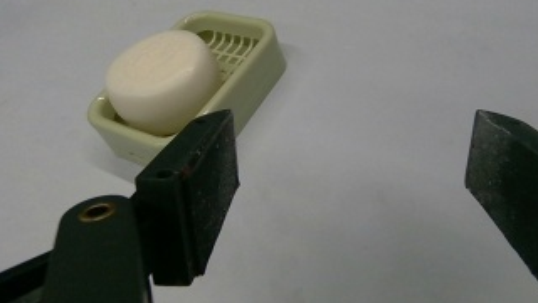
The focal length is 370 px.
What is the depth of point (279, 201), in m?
0.204
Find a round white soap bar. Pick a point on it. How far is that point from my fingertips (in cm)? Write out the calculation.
Where the fingertips would meet: at (351, 142), depth ~ 11.2 cm
Round white soap bar: at (163, 81), depth ~ 20.5 cm
Ahead = object depth - fingertip depth = 20.5 - 11.2 = 9.3 cm
Right of the fingertips ~ -9.8 cm
Down from the fingertips ~ -2.9 cm
Distance = sqrt(ahead**2 + right**2 + down**2) = sqrt(9.3**2 + (-9.8)**2 + (-2.9)**2) = 13.8 cm
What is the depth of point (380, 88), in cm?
24.9
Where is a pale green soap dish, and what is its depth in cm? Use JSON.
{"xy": [239, 39], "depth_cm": 28.0}
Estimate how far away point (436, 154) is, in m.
0.210
